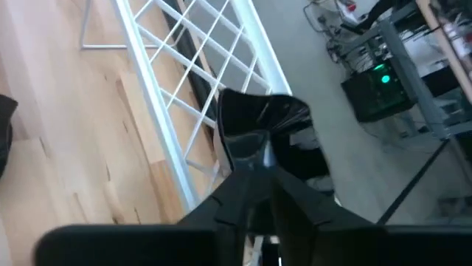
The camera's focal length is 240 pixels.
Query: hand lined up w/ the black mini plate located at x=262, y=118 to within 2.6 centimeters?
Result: Yes.
